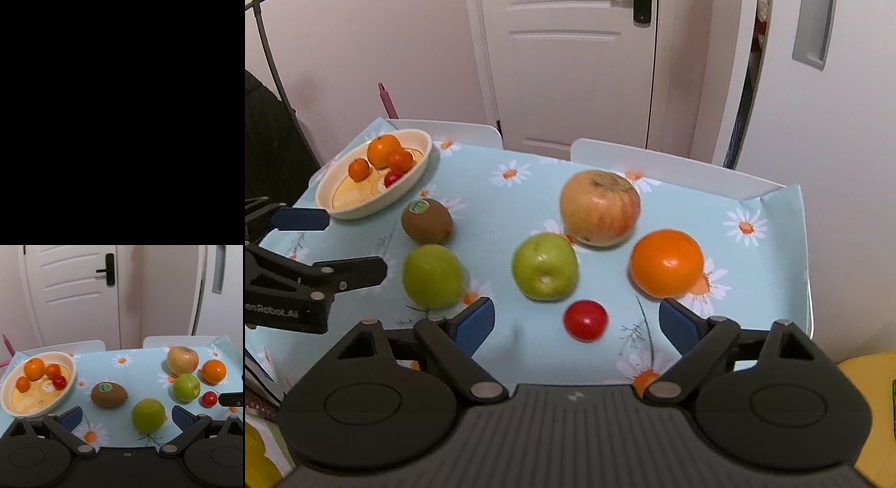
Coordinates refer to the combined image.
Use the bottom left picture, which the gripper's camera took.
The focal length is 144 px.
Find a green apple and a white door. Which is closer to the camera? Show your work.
Green apple: pixel (148, 415), depth: about 19.3 cm
White door: pixel (72, 290), depth: about 94.9 cm
Depths: 19.3 < 94.9
Closer to the camera: green apple
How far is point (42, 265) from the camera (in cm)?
73.9
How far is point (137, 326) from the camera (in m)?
1.26
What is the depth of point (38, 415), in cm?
21.4
